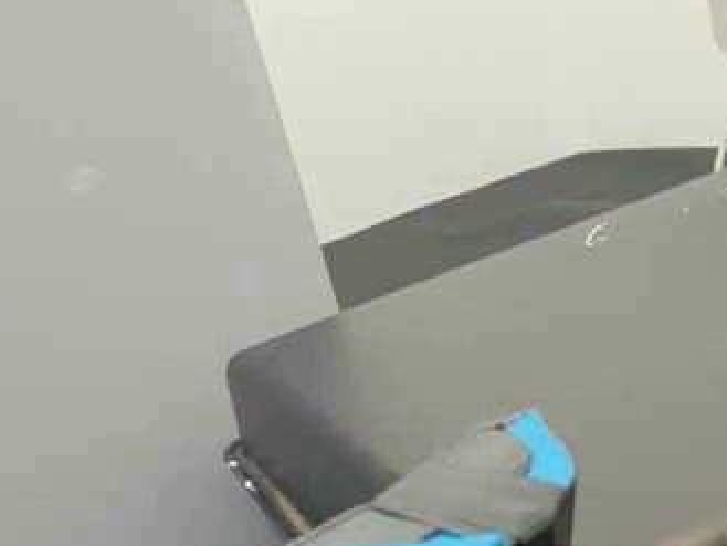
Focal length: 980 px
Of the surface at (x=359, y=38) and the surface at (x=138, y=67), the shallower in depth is the surface at (x=138, y=67).
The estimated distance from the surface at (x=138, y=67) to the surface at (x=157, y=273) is 88 millimeters.
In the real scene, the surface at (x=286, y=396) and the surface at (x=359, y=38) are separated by 917 millimeters, point to point.
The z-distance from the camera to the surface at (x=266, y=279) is 461 millimeters.
